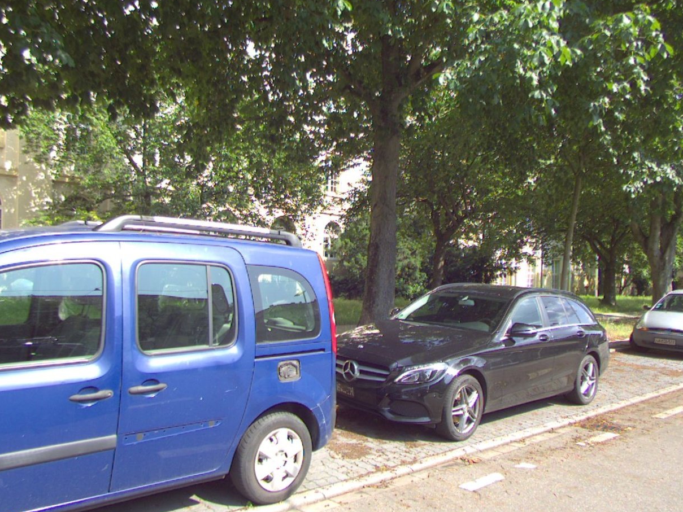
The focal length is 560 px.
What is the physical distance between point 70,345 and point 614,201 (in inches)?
1195

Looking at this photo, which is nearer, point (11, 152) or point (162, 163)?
point (162, 163)

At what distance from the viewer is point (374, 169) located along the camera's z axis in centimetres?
1117

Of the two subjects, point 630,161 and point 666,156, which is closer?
point 630,161

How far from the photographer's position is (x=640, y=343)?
13263 millimetres

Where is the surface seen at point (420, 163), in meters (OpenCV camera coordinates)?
(2.32, -2.68, 17.47)

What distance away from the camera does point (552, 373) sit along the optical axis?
676 centimetres

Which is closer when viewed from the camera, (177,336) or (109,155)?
(177,336)

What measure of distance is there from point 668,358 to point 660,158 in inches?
202

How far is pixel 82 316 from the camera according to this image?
294 centimetres

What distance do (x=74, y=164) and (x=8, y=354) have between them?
929 inches

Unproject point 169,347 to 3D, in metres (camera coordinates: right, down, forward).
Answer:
(-1.36, 0.69, 4.27)

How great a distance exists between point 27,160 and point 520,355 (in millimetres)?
23400

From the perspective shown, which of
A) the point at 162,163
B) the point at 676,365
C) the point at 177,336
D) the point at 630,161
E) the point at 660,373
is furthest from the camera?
the point at 162,163

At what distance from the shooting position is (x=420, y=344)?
5744 millimetres

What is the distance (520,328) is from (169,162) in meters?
16.9

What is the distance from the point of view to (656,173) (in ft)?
47.8

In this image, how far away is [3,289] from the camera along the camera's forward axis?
262 centimetres

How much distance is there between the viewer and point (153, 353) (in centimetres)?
440

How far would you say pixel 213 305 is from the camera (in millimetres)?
3461

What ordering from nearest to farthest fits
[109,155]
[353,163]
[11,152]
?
[353,163] < [109,155] < [11,152]

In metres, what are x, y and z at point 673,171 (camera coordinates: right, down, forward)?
(7.56, -1.84, 13.93)

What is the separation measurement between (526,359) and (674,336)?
7.81 metres
